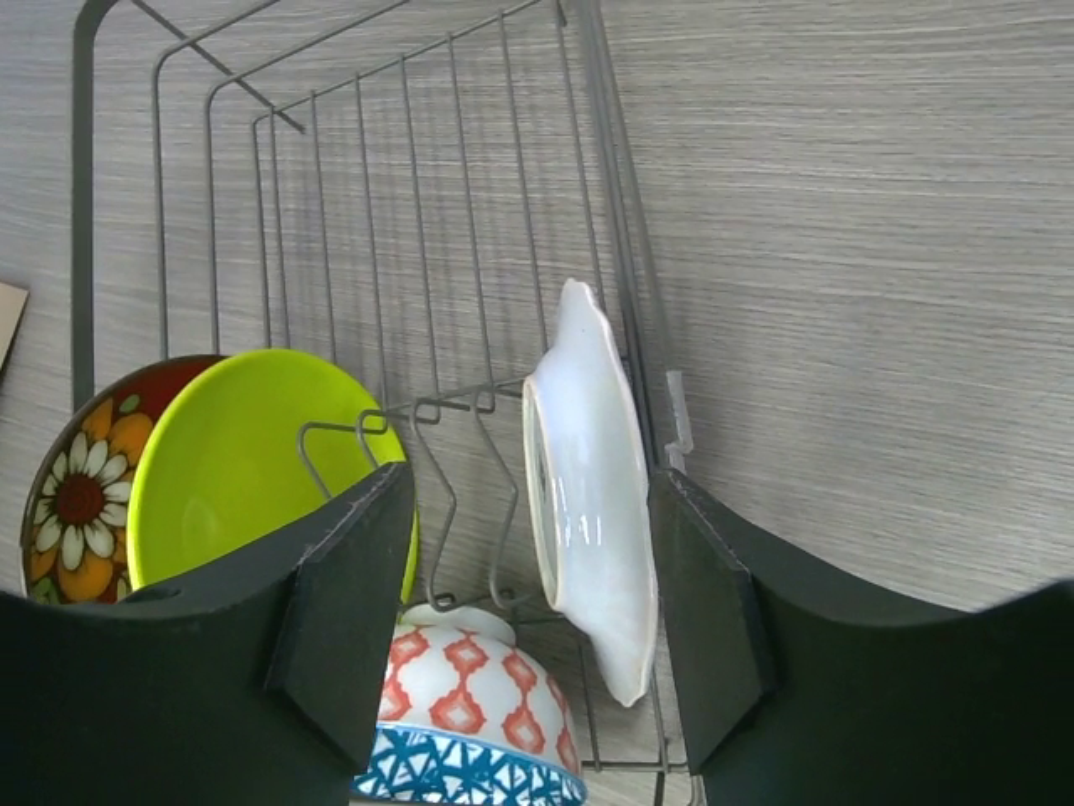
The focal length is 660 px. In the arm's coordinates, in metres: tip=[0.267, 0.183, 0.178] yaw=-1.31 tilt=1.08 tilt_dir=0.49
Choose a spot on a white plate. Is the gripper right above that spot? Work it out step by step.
White plate: pixel (588, 477)
Spot straight below the gripper: (586, 487)
Gap right in the picture ≈ 0.001 m
Gap up in the picture ≈ 0.003 m
Picture right, in the arm's axes = (cos(yaw), sin(yaw)) = (cos(-1.31), sin(-1.31)) = (0.258, -0.966)
Picture up, in the arm's axes = (-sin(yaw), cos(yaw)) = (0.966, 0.258)
Move = gap right × picture right + gap up × picture up = 0.001 × (0.258, -0.966) + 0.003 × (0.966, 0.258) = (0.003, 0.000) m
Goal = tip + move = (0.267, 0.183) + (0.003, 0.000) = (0.270, 0.183) m
Length of the move = √(0.003² + 0.000²) = 0.003 m
Lined up (within 0.02 m)? 0.003 < 0.02, so yes
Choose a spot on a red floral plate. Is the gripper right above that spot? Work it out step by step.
Red floral plate: pixel (79, 494)
Spot straight below the gripper: (586, 487)
Gap right in the picture ≈ -0.191 m
Gap up in the picture ≈ -0.002 m
Picture right, in the arm's axes = (cos(yaw), sin(yaw)) = (cos(-1.31), sin(-1.31)) = (0.258, -0.966)
Picture up, in the arm's axes = (-sin(yaw), cos(yaw)) = (0.966, 0.258)
Move = gap right × picture right + gap up × picture up = -0.191 × (0.258, -0.966) + (-0.002) × (0.966, 0.258) = (-0.051, 0.184) m
Goal = tip + move = (0.267, 0.183) + (-0.051, 0.184) = (0.216, 0.367) m
Length of the move = √((-0.051)² + 0.184²) = 0.191 m
Lined up (within 0.02 m)? 0.191 ≥ 0.02, so no
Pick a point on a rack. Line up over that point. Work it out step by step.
Rack: pixel (378, 193)
Spot straight below the gripper: (586, 487)
Gap right in the picture ≈ -0.162 m
Gap up in the picture ≈ 0.173 m
Picture right, in the arm's axes = (cos(yaw), sin(yaw)) = (cos(-1.31), sin(-1.31)) = (0.258, -0.966)
Picture up, in the arm's axes = (-sin(yaw), cos(yaw)) = (0.966, 0.258)
Move = gap right × picture right + gap up × picture up = -0.162 × (0.258, -0.966) + 0.173 × (0.966, 0.258) = (0.125, 0.201) m
Goal = tip + move = (0.267, 0.183) + (0.125, 0.201) = (0.392, 0.384) m
Length of the move = √(0.125² + 0.201²) = 0.237 m
Lined up to begin with (within 0.02 m)? 0.237 ≥ 0.02, so no
